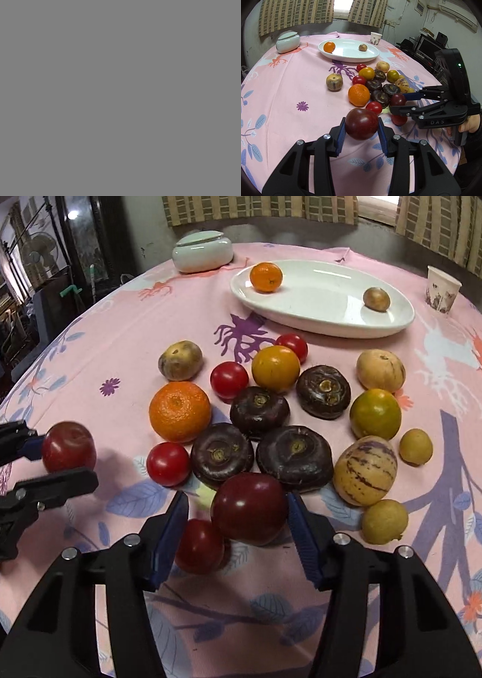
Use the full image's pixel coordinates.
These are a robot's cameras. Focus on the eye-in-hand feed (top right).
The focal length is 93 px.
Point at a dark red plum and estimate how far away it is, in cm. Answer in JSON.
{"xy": [361, 126], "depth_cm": 9.0}
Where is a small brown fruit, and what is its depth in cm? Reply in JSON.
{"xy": [362, 47], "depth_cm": 37.7}
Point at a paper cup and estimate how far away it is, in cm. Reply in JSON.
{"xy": [376, 38], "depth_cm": 47.2}
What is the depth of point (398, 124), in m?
0.164
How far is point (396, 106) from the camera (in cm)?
15.6
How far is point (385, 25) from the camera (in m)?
1.019
